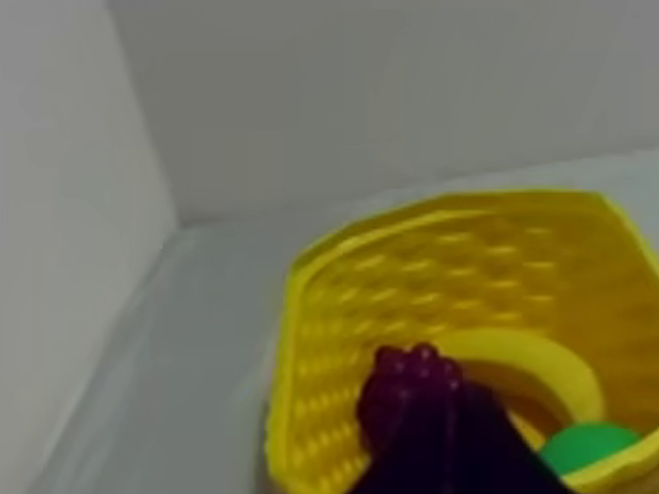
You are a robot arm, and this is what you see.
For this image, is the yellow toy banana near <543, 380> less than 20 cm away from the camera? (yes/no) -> No
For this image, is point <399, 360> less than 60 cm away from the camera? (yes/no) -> Yes
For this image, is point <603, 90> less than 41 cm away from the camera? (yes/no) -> No
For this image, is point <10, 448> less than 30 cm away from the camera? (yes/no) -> No
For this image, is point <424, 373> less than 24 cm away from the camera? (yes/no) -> No
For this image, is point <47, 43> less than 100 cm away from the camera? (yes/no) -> Yes
